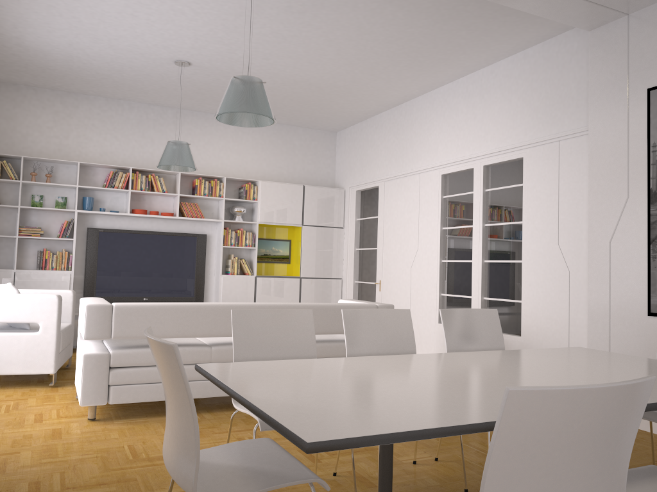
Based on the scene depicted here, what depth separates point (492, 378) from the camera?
2373 millimetres

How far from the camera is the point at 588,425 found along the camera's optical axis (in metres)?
1.27

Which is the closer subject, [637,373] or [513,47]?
[637,373]

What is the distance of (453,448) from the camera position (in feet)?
12.3

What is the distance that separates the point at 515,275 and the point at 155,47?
4.56 meters

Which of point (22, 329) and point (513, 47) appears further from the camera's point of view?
point (513, 47)

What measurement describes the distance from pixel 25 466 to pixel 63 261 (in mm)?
4829

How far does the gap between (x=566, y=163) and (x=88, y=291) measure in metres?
6.21

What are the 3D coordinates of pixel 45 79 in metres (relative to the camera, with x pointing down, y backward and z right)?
(-2.02, -7.39, -3.67)

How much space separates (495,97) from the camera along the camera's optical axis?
20.6 ft

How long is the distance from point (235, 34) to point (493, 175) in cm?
313

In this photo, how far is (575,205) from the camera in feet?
17.2

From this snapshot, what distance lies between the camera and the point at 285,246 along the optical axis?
9175mm

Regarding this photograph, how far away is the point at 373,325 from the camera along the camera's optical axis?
338 centimetres

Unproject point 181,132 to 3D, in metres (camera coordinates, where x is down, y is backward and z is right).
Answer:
(-1.54, -8.61, -2.23)

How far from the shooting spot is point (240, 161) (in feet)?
29.5

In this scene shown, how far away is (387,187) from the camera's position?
8.19 meters

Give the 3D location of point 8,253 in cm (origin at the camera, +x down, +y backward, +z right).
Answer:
(25, -745, -419)

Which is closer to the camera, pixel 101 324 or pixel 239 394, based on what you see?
pixel 239 394

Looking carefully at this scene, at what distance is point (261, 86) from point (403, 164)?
396cm

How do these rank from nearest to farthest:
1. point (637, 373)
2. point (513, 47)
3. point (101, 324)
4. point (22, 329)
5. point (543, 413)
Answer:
1. point (543, 413)
2. point (637, 373)
3. point (101, 324)
4. point (22, 329)
5. point (513, 47)

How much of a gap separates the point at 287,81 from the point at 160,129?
2393 mm

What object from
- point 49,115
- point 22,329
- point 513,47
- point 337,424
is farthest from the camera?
point 49,115
